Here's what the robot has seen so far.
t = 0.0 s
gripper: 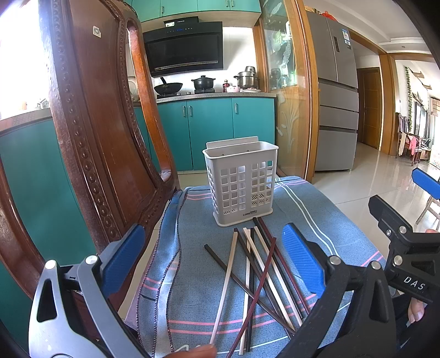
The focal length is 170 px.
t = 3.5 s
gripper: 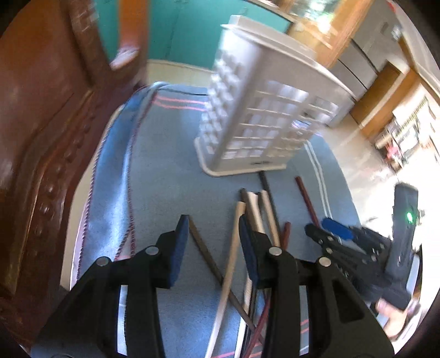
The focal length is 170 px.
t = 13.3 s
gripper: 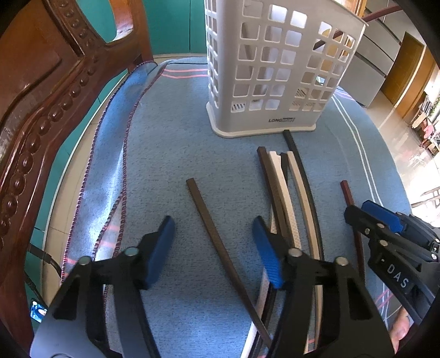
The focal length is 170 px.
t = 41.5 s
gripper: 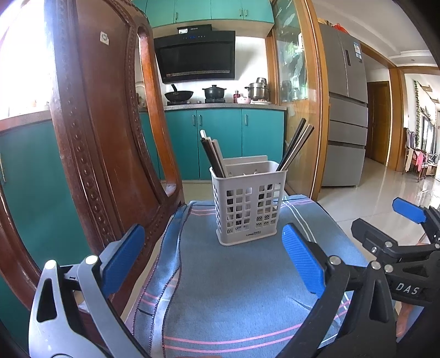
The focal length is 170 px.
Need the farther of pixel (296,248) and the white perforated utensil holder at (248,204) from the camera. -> white perforated utensil holder at (248,204)
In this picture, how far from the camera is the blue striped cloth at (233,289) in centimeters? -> 21.6
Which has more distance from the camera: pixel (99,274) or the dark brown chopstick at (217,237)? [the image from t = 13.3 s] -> dark brown chopstick at (217,237)
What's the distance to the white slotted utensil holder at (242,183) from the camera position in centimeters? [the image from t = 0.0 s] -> 32.2
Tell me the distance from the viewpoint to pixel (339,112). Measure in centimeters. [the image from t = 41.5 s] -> 119.9
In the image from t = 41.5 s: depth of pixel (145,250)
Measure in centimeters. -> 20.9
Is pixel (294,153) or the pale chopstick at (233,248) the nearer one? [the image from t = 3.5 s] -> pale chopstick at (233,248)
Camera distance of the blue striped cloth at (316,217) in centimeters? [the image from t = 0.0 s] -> 32.3
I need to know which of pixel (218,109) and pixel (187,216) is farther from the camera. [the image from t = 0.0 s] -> pixel (218,109)
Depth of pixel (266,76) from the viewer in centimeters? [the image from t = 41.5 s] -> 172.7
